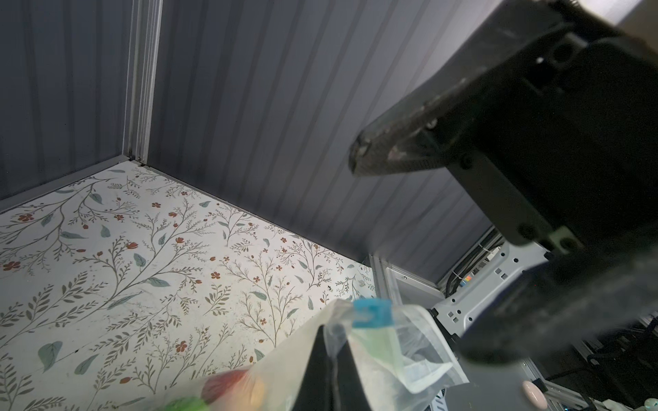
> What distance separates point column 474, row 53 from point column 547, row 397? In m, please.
Approximately 0.934 m.
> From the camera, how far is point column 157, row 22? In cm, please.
About 49.3 cm from the camera.
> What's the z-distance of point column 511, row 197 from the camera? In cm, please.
I'd say 10.5 cm.
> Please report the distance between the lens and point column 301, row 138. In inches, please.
It's 23.6 in away.
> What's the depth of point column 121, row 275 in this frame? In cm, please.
37.0 cm.
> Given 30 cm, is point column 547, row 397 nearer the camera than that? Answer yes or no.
No.
